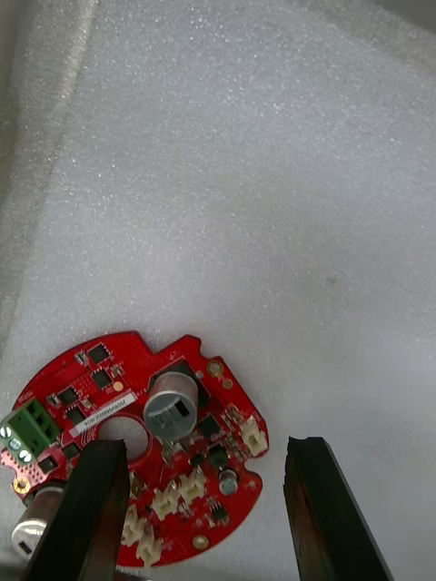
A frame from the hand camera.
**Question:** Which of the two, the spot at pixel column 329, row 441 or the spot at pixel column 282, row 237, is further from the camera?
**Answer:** The spot at pixel column 329, row 441

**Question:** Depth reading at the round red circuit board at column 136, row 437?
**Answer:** Roughly 12.7 centimetres

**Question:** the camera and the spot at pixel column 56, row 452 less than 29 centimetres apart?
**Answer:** Yes

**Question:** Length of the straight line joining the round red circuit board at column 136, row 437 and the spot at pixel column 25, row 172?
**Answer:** Roughly 9.5 centimetres

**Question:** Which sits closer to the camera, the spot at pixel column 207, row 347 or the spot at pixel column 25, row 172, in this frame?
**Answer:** The spot at pixel column 25, row 172

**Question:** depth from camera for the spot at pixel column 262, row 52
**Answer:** Roughly 9.9 centimetres

